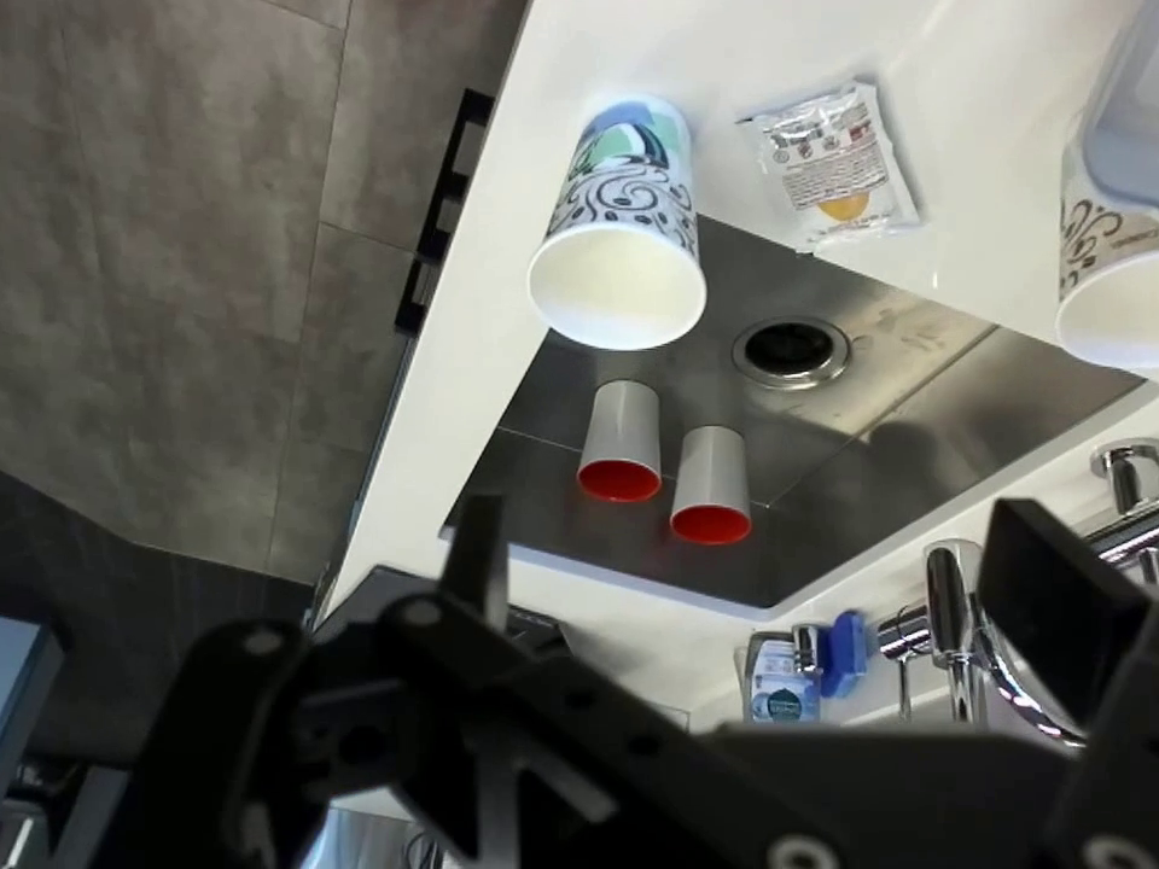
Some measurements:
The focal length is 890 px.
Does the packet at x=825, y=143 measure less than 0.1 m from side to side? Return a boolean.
True
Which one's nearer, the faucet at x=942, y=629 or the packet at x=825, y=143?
The packet.
